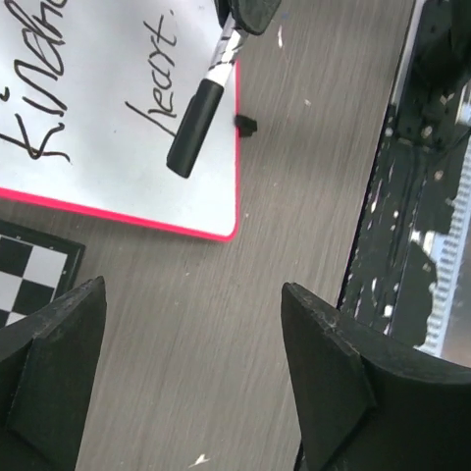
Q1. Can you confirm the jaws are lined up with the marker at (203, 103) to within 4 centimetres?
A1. Yes.

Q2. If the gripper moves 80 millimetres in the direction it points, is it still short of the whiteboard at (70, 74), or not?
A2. Yes.

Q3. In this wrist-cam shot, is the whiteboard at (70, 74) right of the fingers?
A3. No.

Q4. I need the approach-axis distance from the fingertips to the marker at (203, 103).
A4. About 8 centimetres.

